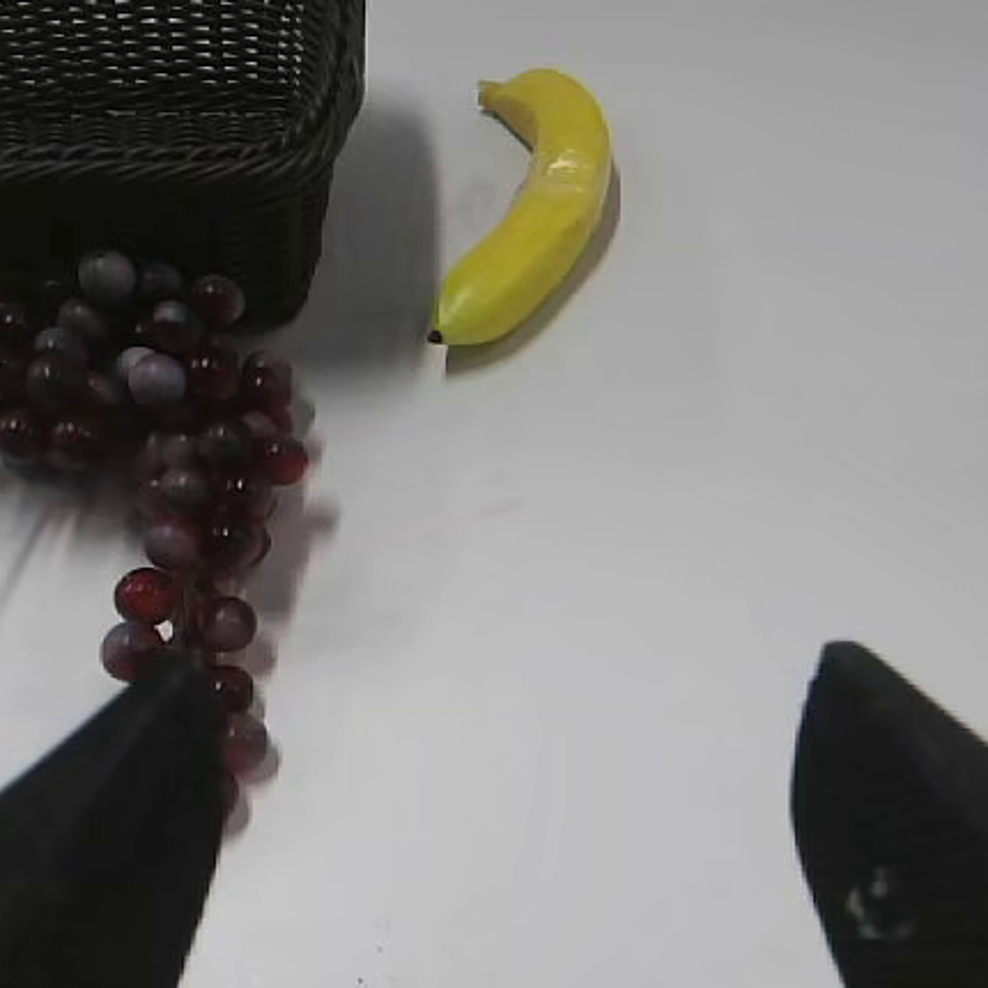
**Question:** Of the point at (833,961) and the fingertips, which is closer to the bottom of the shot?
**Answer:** the point at (833,961)

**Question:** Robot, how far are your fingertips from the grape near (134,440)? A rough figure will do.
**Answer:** approx. 29 cm

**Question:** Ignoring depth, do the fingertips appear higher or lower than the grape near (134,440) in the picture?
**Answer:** lower

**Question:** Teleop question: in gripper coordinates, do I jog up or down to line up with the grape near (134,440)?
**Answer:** down

